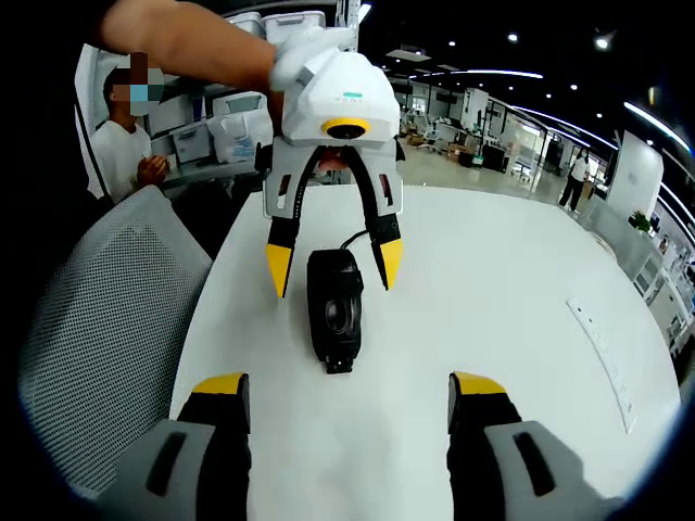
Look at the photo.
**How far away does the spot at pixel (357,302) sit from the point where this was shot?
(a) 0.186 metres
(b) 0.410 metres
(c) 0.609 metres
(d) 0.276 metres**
a

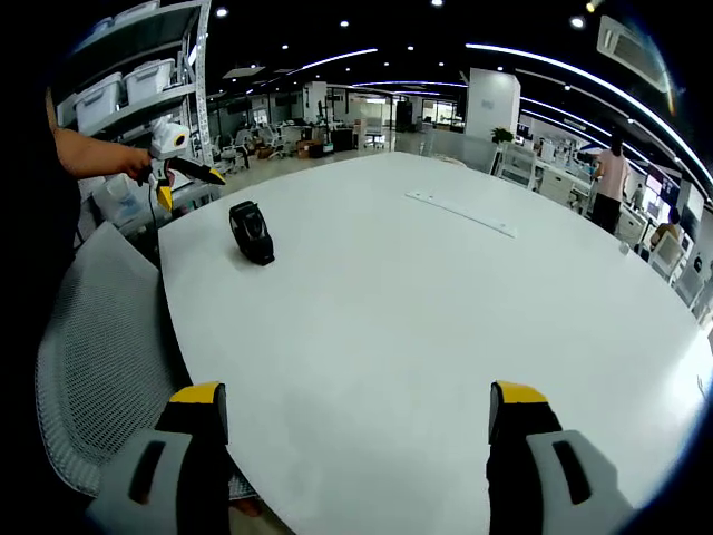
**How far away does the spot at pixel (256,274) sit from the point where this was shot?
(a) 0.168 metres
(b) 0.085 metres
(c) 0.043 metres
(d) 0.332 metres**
d

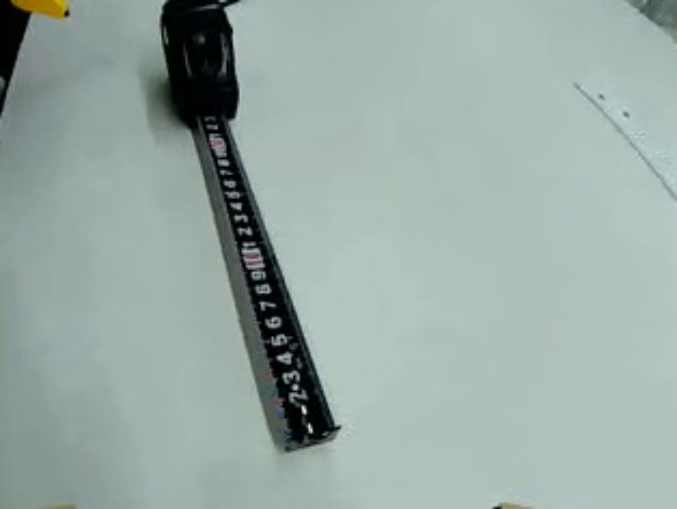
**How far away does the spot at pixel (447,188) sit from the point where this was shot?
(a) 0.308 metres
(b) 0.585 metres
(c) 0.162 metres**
a

